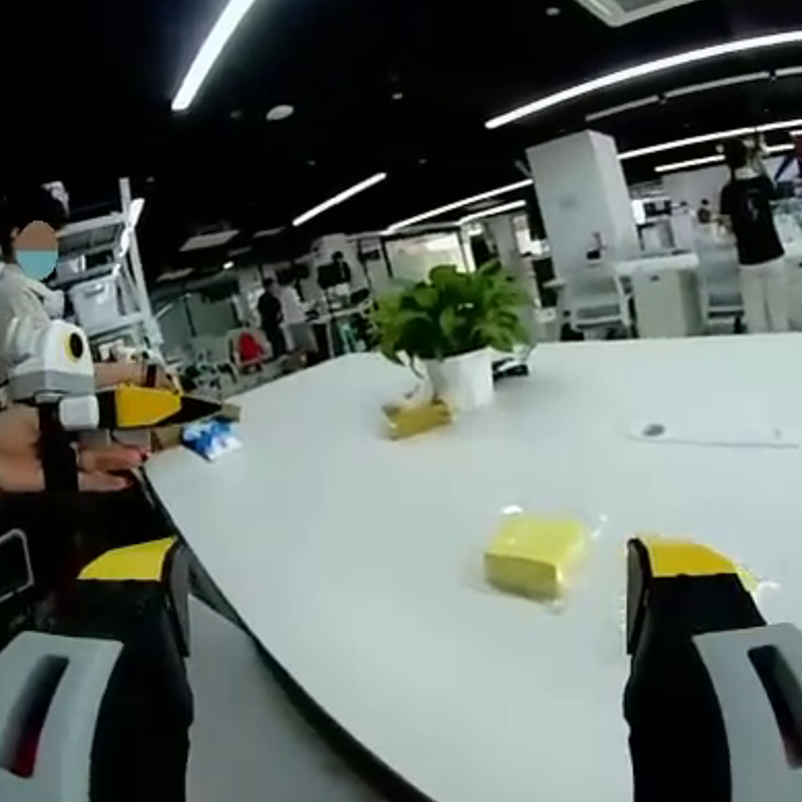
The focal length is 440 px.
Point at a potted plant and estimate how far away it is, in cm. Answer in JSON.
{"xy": [454, 316], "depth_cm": 88.5}
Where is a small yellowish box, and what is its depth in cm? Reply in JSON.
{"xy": [532, 557], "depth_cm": 37.3}
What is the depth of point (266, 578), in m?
0.494
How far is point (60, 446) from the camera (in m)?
0.271
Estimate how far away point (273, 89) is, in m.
2.892
